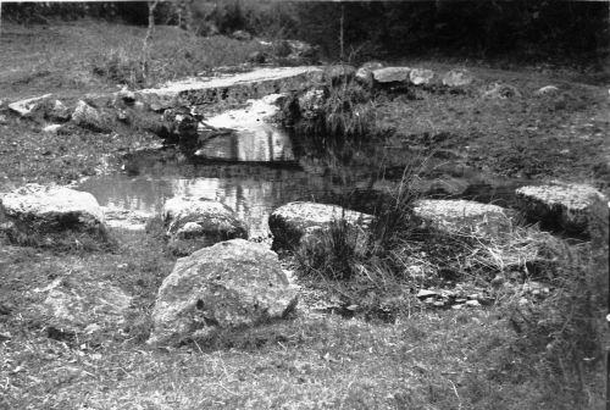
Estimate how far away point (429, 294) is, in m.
5.707
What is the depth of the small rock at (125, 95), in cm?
1256.6
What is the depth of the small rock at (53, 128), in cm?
1114.8
